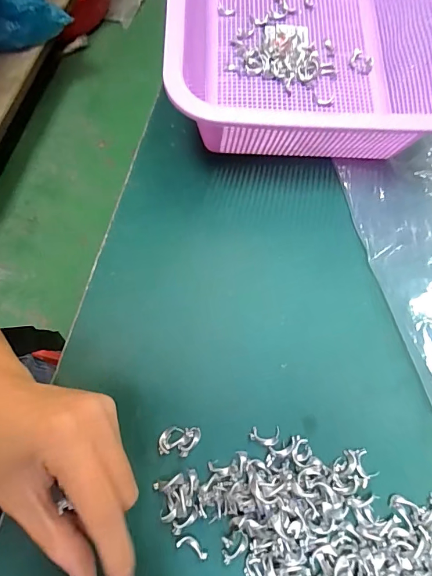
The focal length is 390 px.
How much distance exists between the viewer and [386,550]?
9.58 inches

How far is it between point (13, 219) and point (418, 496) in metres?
1.107

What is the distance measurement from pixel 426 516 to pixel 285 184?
257mm

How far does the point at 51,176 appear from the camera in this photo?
3.684ft

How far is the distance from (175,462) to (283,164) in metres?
0.248

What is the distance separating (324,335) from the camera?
0.293 meters

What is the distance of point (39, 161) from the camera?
1.123 meters

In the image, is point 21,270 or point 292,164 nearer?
point 292,164

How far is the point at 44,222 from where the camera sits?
1.094 m

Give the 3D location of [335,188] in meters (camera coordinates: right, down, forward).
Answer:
(0.101, -0.085, 0.335)

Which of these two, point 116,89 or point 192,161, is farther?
point 116,89

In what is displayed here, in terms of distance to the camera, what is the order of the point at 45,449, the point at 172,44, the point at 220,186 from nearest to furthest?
the point at 45,449 → the point at 172,44 → the point at 220,186

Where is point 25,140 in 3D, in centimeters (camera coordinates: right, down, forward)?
(-54.0, -41.8, 109.5)

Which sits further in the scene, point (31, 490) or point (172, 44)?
point (172, 44)

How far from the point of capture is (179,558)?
0.240 m

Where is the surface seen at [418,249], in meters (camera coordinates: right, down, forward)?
(0.150, -0.029, 0.294)

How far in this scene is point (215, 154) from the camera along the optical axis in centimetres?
32.9

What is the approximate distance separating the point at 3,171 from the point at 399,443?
115.1 centimetres

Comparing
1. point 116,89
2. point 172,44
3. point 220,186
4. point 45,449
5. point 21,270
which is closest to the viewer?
point 45,449

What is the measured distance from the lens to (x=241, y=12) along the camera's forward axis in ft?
1.228

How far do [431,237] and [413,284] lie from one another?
0.133 feet

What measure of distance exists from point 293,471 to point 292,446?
1.5 cm

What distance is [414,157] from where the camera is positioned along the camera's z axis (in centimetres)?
33.3
